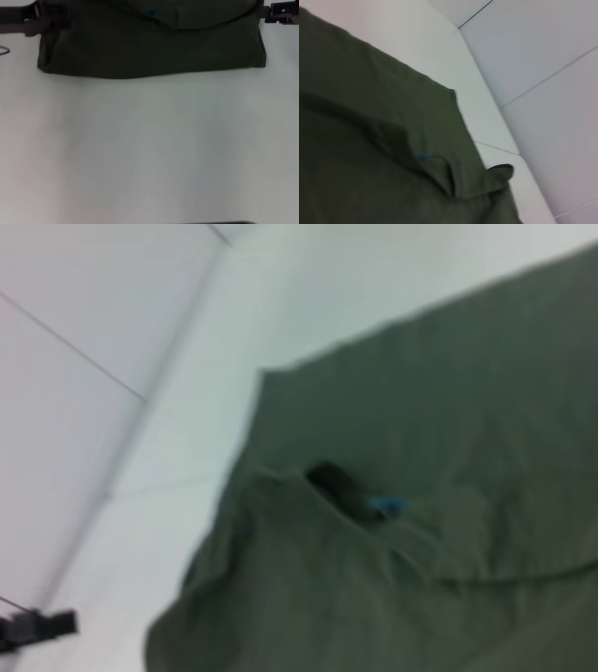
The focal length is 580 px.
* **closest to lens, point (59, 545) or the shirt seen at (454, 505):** The shirt seen at (454, 505).
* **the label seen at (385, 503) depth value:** 502 millimeters.
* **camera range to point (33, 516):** 908 millimeters.
